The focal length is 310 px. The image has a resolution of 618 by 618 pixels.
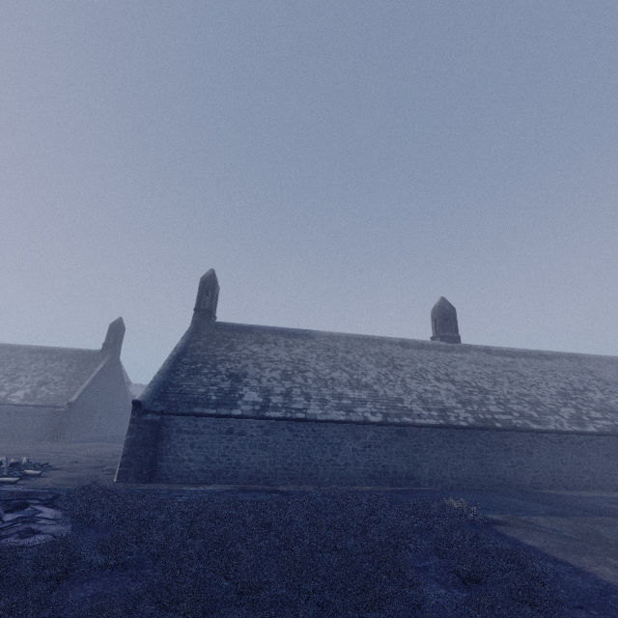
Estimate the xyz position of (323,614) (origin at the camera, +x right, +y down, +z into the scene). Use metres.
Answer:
(0.22, 4.51, 4.56)

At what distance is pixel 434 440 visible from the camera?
15578 millimetres

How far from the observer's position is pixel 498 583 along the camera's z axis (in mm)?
5250

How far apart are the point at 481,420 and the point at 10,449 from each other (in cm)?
2957

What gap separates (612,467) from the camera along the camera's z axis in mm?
16547

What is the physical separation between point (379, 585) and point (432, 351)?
20461mm

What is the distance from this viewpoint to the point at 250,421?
14.6 metres

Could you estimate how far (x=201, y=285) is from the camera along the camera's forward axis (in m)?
22.2

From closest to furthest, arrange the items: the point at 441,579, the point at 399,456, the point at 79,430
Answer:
the point at 441,579
the point at 399,456
the point at 79,430

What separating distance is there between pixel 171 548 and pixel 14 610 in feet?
9.25

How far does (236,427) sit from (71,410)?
22235 mm

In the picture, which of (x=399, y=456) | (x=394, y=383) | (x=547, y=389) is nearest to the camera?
(x=399, y=456)

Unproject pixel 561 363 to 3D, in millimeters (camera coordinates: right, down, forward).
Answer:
(19906, 4301, 24359)

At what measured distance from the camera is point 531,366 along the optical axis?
2327cm

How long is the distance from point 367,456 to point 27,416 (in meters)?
29.9

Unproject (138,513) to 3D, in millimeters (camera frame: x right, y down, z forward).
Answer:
(-4576, 5484, 8297)

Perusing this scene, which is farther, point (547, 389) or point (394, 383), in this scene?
point (547, 389)

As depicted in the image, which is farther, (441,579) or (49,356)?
(49,356)

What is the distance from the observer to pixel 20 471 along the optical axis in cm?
1355

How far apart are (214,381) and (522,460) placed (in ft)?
54.1

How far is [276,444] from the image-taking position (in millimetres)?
14414

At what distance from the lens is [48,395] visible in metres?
28.3

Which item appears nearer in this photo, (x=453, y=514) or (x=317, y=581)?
(x=317, y=581)
